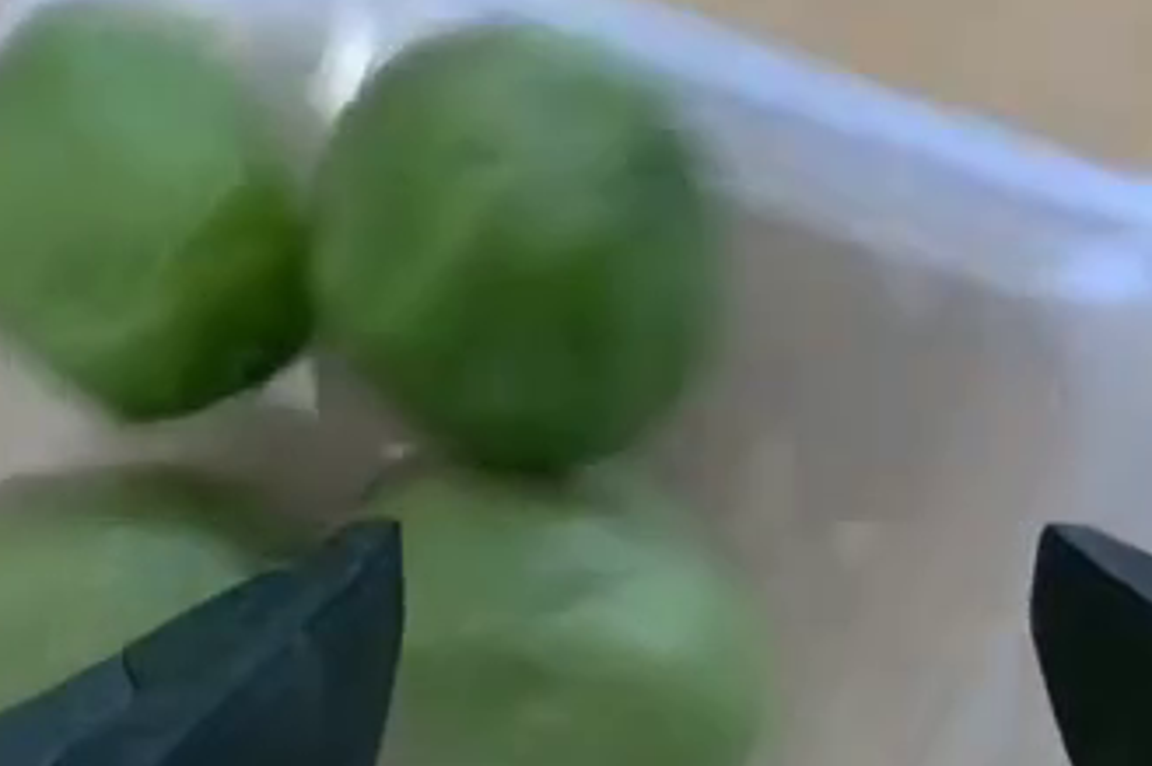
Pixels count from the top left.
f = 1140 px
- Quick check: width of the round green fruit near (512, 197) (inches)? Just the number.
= 2.0
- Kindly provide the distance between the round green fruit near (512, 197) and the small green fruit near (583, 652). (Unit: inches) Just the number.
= 2.1
